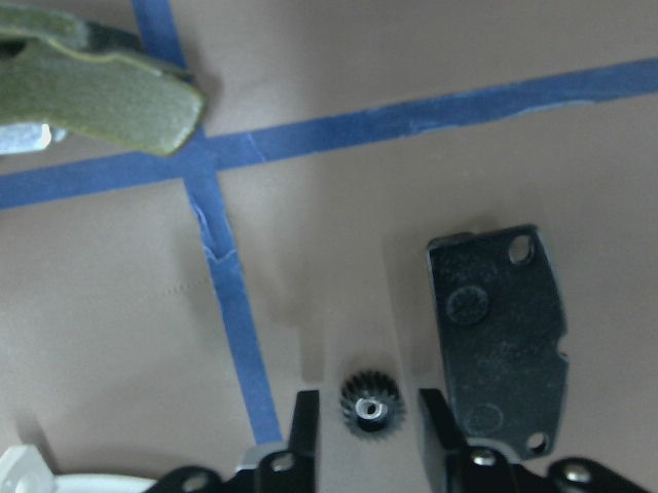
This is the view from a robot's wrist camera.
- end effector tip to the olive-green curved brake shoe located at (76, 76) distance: 131mm
